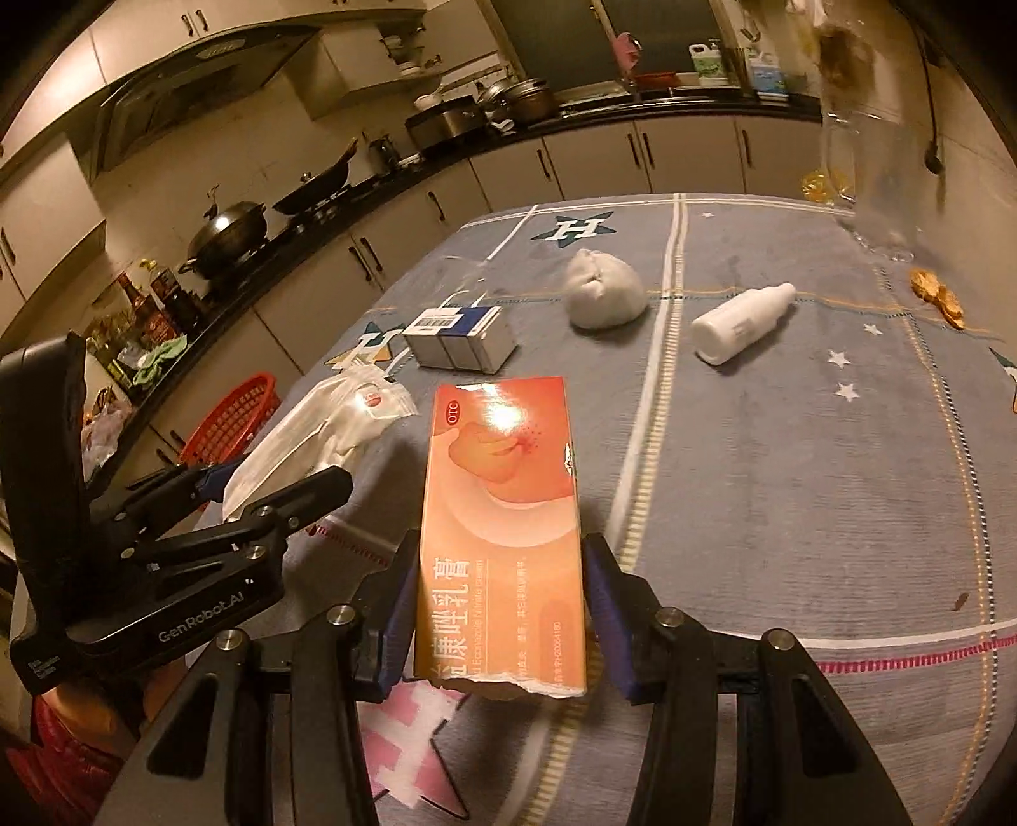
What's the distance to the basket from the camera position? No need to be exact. Approximately 0.48 m
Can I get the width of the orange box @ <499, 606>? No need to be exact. Approximately 0.05 m
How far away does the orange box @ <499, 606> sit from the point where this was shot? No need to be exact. Approximately 0.10 m
